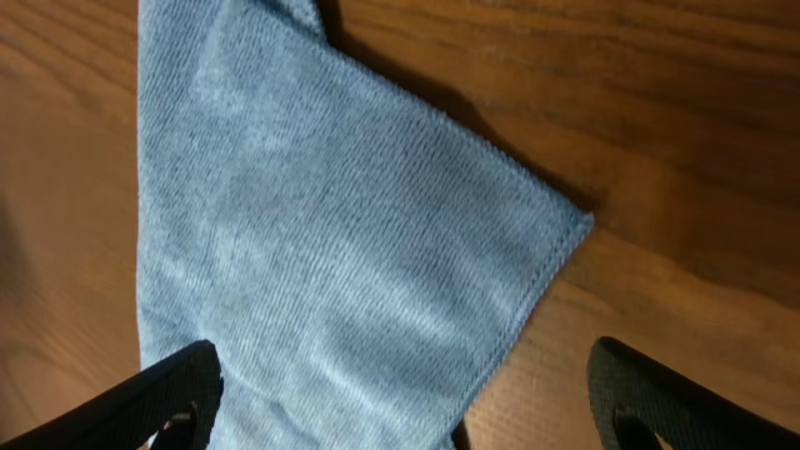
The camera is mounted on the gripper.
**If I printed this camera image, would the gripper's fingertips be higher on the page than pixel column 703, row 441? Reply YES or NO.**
YES.

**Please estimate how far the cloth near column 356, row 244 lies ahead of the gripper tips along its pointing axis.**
Still 62 millimetres.

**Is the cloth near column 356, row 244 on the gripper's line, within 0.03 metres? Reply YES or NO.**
YES

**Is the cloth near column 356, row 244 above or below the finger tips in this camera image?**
In the camera image, the cloth near column 356, row 244 is above the finger tips.

